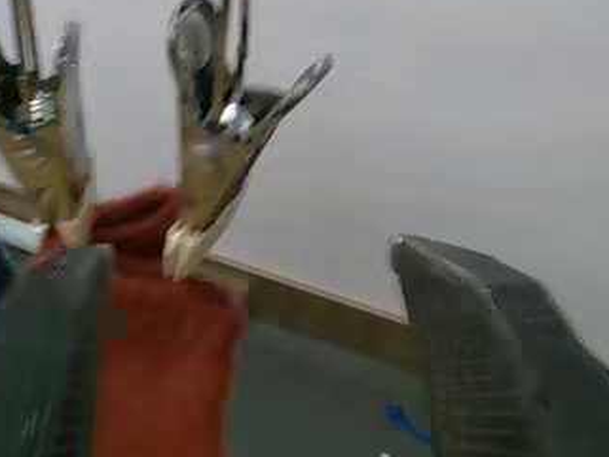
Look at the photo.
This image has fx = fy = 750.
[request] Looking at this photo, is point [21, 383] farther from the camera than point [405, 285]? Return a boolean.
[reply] false
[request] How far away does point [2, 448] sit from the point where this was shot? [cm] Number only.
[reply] 6.2
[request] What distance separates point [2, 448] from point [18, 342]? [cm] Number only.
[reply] 1.3
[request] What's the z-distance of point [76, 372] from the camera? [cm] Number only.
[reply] 7.3
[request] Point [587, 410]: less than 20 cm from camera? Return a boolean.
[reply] true
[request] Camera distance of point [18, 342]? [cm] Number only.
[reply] 7.1
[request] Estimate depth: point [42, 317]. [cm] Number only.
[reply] 7.6
